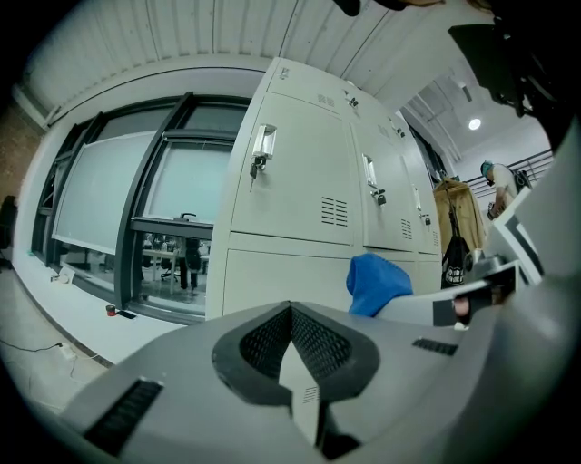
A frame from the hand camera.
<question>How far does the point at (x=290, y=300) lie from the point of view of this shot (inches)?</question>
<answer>9 in</answer>
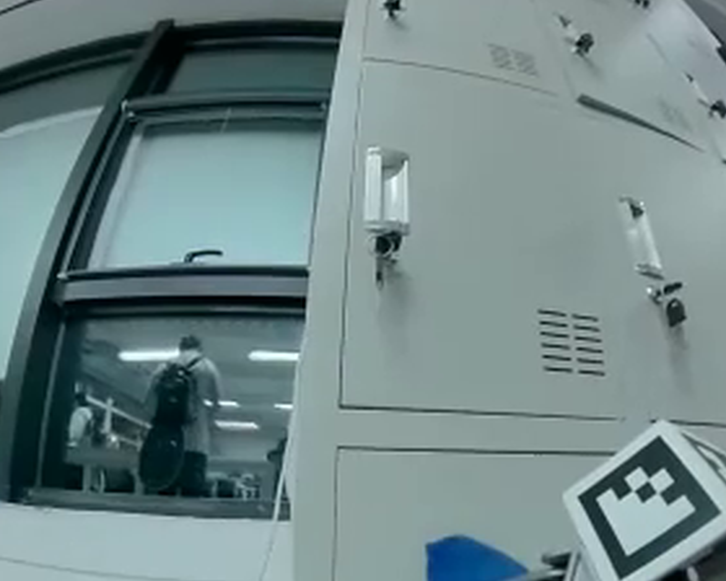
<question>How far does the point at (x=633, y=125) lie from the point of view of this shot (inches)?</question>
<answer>21 in</answer>
